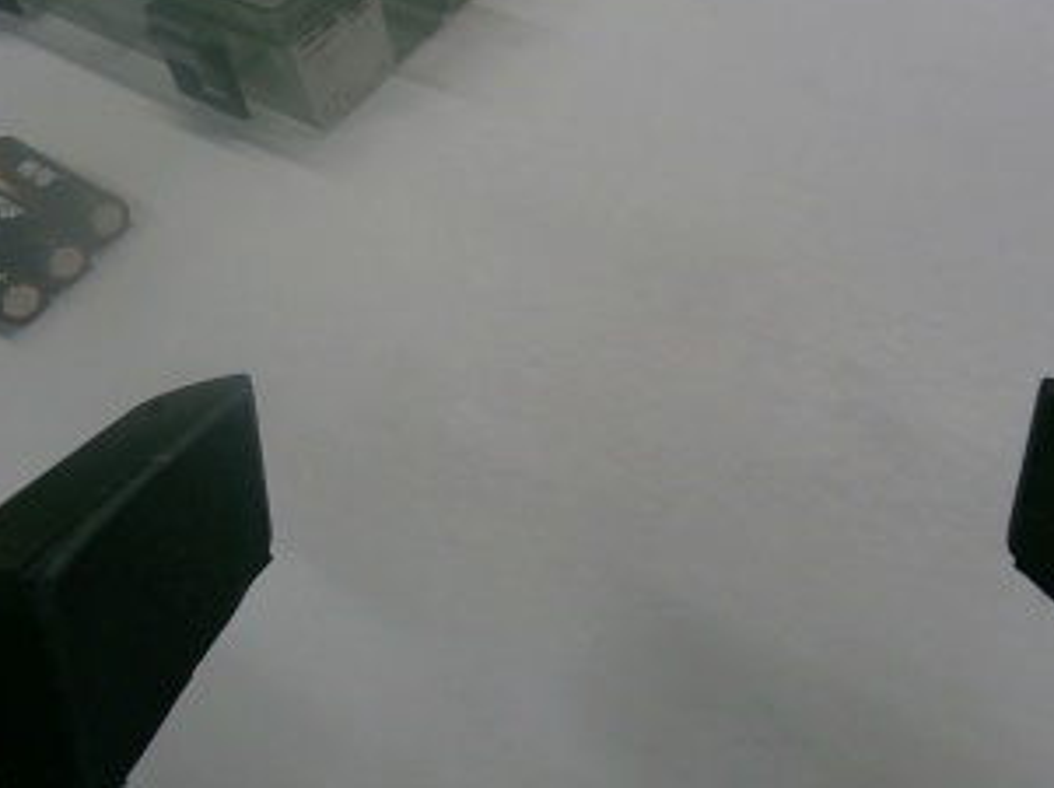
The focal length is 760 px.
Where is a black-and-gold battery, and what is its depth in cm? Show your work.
Position in the image: (82, 208)
Endpoints: (39, 216), (67, 168)
Span in pixels = √((67 - 39)² + (216 - 168)²) = 56 px
Actual span ≈ 1.6 cm
Distance from the camera = focal length × actual span / span in pixels = 760 × 1.6 / 56 = 21.7 cm
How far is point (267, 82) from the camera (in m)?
0.221
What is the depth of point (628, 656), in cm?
14.8
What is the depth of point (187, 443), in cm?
7.4
